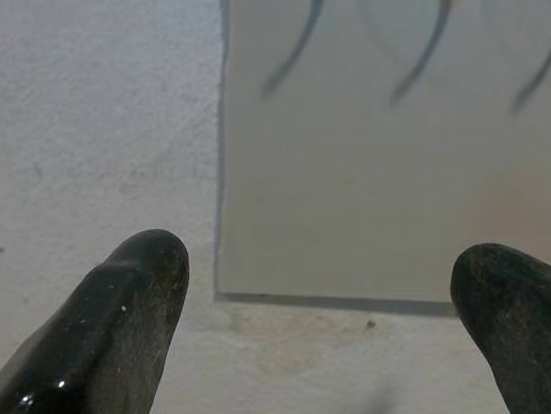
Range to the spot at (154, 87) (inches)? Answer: Around 8.4 in.
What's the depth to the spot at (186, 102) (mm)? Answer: Around 215 mm.
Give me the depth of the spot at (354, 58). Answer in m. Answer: Around 0.207 m.
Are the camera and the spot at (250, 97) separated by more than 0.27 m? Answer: Nope.
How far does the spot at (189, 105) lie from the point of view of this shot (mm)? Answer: Around 215 mm.
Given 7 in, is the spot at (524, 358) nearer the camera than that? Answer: Yep.
